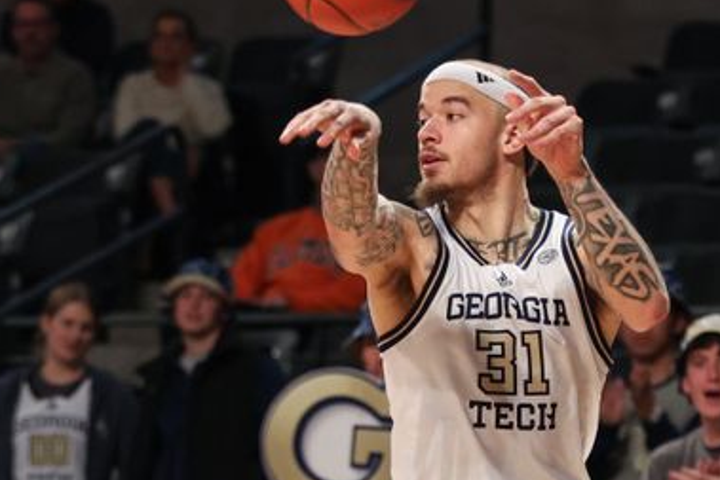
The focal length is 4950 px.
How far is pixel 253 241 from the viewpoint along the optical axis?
2160cm

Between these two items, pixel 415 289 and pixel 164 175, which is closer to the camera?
pixel 415 289

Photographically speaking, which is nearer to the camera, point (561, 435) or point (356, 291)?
point (561, 435)

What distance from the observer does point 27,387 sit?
1873cm

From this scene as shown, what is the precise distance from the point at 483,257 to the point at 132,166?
13518 mm

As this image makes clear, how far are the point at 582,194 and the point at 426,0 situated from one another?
1718cm

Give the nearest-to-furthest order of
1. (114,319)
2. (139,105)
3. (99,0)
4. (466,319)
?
(466,319) → (114,319) → (139,105) → (99,0)

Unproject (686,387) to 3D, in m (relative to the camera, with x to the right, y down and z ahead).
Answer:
(1.03, 0.47, 15.62)

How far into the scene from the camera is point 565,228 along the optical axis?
35.6 feet

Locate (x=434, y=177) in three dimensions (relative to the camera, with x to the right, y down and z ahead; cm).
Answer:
(16, -14, 1073)

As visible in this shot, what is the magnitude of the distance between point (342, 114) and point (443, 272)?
722 mm

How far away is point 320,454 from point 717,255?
515 centimetres

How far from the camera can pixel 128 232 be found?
2348 centimetres

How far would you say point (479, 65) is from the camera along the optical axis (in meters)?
10.9

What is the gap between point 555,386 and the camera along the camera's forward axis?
10555 mm

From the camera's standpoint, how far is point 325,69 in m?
24.3

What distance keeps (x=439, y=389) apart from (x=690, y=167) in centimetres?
1305

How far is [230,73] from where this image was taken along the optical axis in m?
26.9

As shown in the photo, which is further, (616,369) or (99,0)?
(99,0)

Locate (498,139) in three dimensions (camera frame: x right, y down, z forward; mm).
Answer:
(300, -218, 10731)

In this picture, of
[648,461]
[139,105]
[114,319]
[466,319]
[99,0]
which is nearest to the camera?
[466,319]

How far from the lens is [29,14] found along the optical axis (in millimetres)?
25133

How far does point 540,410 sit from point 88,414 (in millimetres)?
8132
